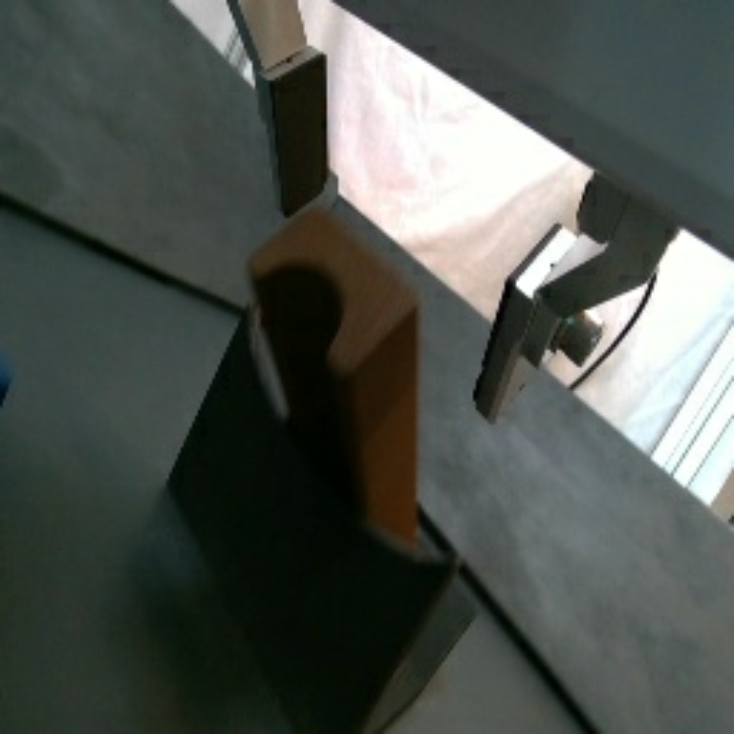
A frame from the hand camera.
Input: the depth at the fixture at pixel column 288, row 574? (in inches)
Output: 6.6
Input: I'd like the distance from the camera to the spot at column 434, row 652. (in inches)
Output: 8.6
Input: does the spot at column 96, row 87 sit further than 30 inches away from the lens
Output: No
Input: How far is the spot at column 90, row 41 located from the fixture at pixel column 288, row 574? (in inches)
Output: 14.4
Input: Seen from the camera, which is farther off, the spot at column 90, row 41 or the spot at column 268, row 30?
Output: spot at column 90, row 41
